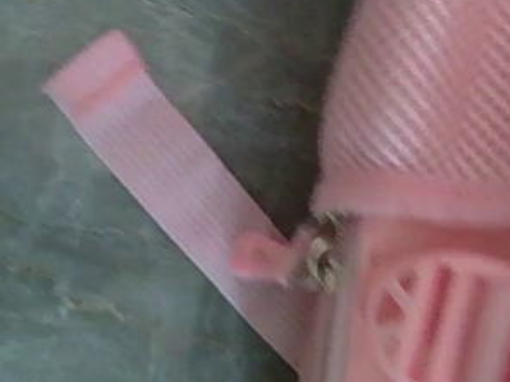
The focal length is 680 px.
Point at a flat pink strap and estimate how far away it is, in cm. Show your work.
Position in the image: (155, 159)
Edge pixels: (164, 231), (232, 175)
Span in the image = √((232 − 164)² + (231 − 175)²) = 88 px
Real span ≈ 2.6 cm
Distance = focal length × real span / span in the image = 680 × 2.6 / 88 = 20.1 cm
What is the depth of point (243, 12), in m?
0.203
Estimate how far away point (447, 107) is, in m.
0.151
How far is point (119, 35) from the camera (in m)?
0.189
